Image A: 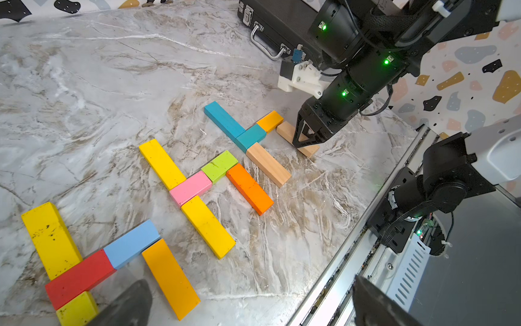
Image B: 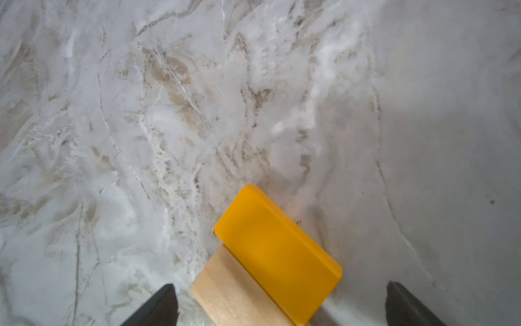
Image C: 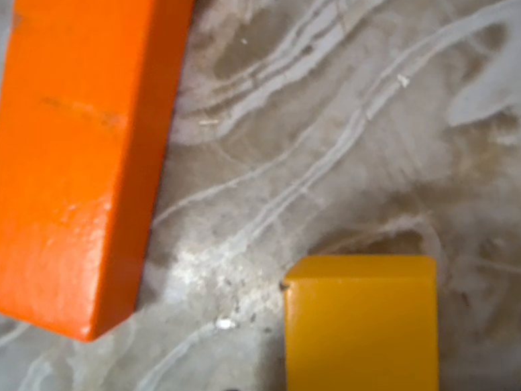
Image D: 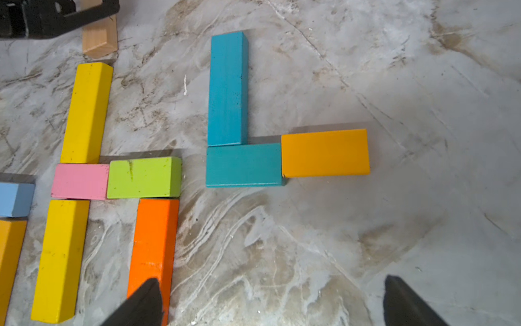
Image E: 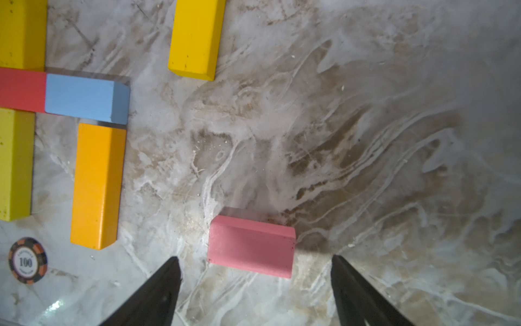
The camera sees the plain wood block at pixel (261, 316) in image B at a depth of 10.5 centimetres.
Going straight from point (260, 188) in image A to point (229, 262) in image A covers 11.8 centimetres.
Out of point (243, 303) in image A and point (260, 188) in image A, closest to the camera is point (243, 303) in image A.
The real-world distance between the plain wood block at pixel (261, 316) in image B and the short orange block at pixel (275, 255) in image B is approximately 2.6 centimetres.
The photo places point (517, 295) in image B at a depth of 8.1 centimetres.
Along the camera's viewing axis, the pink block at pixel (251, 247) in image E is 12.3 centimetres out.
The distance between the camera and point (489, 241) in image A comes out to 45.4 centimetres.
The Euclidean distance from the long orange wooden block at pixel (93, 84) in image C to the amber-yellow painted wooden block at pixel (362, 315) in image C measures 6.6 centimetres.
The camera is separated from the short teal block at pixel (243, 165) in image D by 20.4 centimetres.
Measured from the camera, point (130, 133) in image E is 15.0 centimetres away.
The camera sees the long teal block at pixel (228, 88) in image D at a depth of 21.5 centimetres.
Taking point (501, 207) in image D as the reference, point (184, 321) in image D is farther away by 5.3 centimetres.
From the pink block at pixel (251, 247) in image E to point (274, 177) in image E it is 4.8 centimetres.
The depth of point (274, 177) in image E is 13.5 centimetres.
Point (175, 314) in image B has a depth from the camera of 9.8 centimetres.
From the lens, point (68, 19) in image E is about 15.3 centimetres away.
